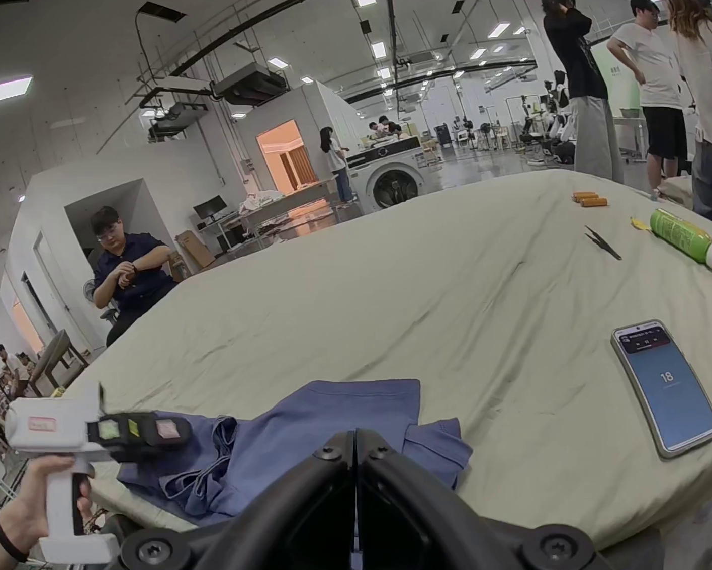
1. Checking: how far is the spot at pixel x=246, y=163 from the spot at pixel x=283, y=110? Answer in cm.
162.6 centimetres.
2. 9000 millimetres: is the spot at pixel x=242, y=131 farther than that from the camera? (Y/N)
N.
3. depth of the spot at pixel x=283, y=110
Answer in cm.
613.5 centimetres.
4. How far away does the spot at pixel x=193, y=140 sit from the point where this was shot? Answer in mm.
5868 millimetres.
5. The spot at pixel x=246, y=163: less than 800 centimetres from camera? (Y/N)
Y.
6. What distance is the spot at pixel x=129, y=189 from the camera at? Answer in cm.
448.4 centimetres.
